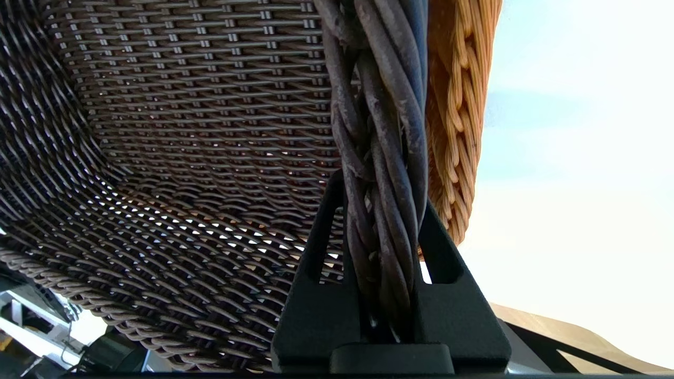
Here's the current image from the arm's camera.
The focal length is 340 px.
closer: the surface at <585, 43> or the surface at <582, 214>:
the surface at <585, 43>
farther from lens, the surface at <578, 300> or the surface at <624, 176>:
the surface at <578, 300>
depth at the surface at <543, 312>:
32.6 centimeters
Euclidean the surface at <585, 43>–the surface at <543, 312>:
24.3 centimeters
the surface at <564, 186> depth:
26.5 centimeters
